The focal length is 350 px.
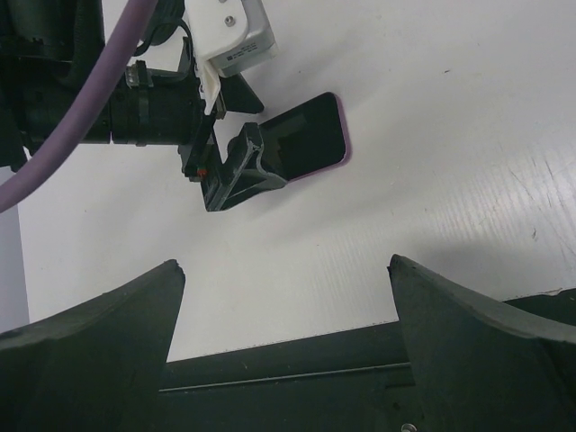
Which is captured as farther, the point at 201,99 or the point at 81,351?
the point at 201,99

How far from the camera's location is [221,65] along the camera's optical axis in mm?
214

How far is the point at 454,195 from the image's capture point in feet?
0.89

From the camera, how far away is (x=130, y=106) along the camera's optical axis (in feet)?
0.81

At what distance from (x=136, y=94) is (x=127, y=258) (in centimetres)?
34.5

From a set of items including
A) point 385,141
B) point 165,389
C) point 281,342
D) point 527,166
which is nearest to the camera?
point 527,166

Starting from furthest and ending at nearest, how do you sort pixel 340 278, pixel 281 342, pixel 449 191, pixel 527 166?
pixel 281 342 → pixel 340 278 → pixel 449 191 → pixel 527 166

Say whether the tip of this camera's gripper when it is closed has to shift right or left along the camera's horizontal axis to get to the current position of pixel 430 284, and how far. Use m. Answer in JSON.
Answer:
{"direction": "right", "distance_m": 0.044}

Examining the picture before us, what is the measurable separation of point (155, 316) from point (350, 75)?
0.28 m

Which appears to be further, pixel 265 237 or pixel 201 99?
pixel 265 237

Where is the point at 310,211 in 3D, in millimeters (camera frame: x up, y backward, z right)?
(10, -347, 21)

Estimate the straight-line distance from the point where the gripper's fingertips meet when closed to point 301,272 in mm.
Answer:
206

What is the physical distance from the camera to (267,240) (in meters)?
0.38

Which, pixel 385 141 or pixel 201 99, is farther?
pixel 385 141

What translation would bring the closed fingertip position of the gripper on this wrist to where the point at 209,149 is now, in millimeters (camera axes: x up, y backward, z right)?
(76, -139, -64)

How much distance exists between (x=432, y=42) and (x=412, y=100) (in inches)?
1.87

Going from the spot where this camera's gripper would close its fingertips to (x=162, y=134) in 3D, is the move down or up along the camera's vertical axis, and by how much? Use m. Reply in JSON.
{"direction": "up", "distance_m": 0.083}

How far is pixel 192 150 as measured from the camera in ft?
0.92

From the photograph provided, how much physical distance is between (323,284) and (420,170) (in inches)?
5.37

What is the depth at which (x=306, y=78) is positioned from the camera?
35.2 centimetres

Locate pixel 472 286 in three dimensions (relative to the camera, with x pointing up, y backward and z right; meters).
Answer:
(-0.050, -0.265, 0.140)

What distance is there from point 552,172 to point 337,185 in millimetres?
163

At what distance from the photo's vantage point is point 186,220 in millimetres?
451

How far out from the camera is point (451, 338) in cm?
9.3

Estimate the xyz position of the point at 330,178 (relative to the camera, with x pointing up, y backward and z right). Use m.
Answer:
(0.040, -0.335, 0.040)

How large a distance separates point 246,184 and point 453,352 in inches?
9.37

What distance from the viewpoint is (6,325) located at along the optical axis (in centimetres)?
75.3
